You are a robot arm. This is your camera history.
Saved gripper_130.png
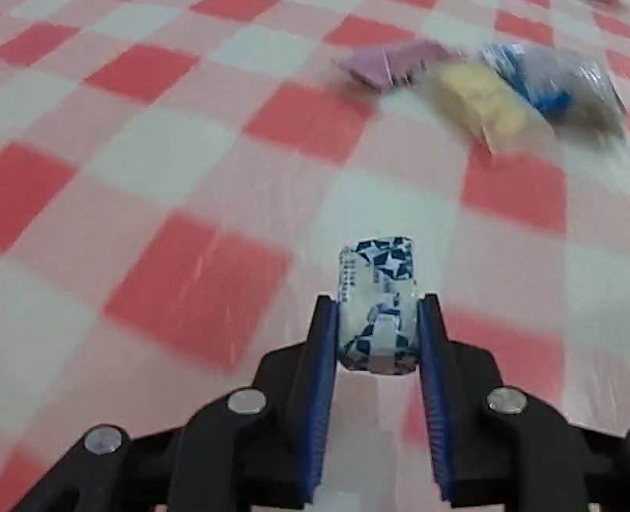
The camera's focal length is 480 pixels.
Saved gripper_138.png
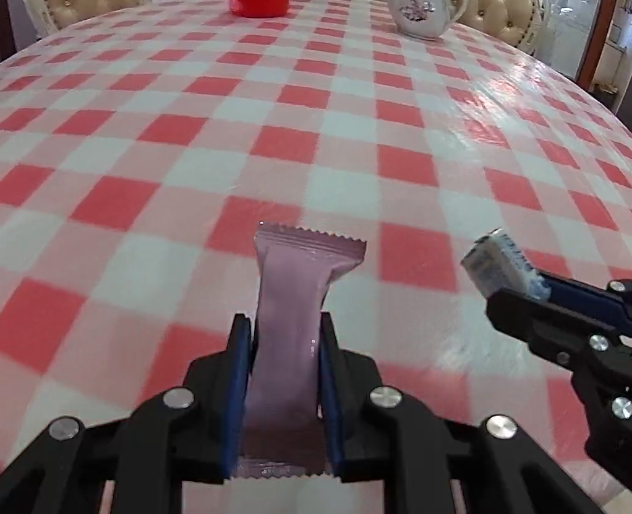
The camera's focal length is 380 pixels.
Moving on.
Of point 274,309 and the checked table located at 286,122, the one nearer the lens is point 274,309.
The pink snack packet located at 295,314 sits five inches from the camera.
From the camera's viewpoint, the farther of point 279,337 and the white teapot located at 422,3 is the white teapot located at 422,3.
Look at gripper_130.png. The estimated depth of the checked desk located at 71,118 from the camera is nine inches.
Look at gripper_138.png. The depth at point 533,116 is nineteen inches.
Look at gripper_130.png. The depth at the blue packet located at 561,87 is nine inches.
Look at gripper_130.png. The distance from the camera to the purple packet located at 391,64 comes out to ten inches.
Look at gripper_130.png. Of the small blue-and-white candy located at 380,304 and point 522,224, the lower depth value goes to the small blue-and-white candy located at 380,304.
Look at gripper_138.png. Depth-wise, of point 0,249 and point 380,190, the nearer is point 0,249.
